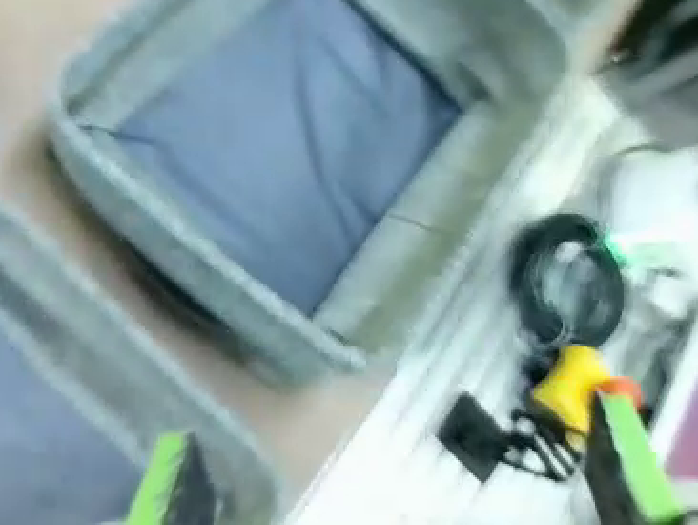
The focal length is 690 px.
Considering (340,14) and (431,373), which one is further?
(431,373)

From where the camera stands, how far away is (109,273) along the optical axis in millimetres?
379

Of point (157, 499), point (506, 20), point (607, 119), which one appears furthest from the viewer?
point (607, 119)

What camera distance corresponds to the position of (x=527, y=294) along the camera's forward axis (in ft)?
2.347

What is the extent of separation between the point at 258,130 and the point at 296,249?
81 millimetres

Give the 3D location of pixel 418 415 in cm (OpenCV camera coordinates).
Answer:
(6.5, 14.4, 63.7)

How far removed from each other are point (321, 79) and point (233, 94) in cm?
7.1

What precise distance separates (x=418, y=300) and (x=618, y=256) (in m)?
0.498

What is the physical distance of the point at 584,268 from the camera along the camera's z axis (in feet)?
2.495

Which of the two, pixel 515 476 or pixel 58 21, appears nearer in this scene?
pixel 58 21

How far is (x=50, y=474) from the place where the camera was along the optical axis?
335 millimetres

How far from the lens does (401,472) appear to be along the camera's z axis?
0.616m

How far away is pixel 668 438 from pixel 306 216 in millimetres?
550

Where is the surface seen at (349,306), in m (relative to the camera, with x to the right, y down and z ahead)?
(0.001, 0.027, 0.430)

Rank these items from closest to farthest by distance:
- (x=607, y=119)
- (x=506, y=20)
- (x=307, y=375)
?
(x=307, y=375) → (x=506, y=20) → (x=607, y=119)

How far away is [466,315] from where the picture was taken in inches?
27.08

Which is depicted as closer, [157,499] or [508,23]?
[157,499]

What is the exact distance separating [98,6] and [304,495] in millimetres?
335

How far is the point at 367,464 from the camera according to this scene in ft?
1.973

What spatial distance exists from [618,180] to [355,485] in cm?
49.9

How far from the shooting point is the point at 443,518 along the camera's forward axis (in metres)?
0.627

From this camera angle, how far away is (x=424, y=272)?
40.2 centimetres

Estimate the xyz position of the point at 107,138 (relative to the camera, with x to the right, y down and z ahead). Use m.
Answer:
(-0.141, -0.072, 0.383)
